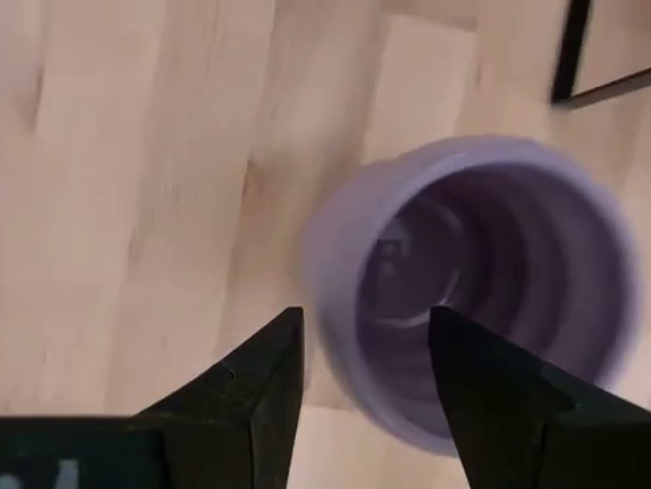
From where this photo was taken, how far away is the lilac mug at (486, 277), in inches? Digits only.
7.0
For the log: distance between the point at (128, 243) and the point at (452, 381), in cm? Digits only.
15.7
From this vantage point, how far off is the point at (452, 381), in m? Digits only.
0.090
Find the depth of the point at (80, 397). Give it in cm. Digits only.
19.8
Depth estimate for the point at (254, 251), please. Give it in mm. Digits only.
201
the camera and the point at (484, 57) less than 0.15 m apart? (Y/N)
N
